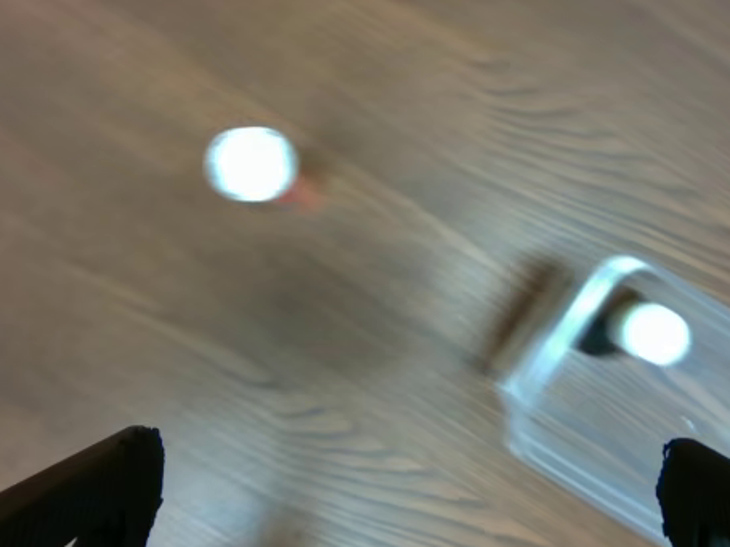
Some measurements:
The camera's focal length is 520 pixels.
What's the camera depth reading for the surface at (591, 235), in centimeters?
roughly 36.9 centimeters
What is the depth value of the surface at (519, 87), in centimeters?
roughly 36.6 centimeters
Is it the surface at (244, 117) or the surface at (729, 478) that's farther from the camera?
the surface at (244, 117)
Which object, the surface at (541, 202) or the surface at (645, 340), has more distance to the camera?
the surface at (541, 202)
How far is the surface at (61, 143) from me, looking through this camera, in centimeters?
roughly 38.4 centimeters
